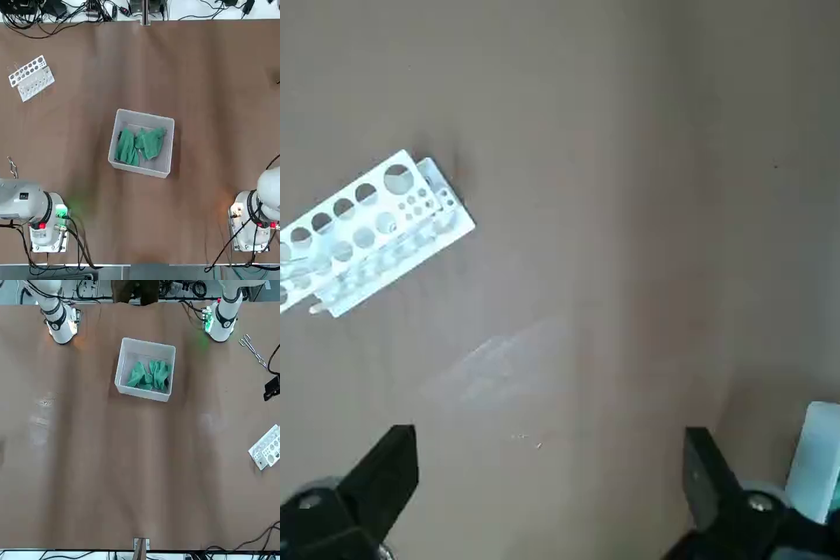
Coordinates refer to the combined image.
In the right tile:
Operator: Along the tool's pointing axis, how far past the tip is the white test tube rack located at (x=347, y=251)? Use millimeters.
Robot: 317 millimeters
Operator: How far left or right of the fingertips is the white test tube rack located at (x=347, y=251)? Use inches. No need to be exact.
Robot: 9 inches to the left
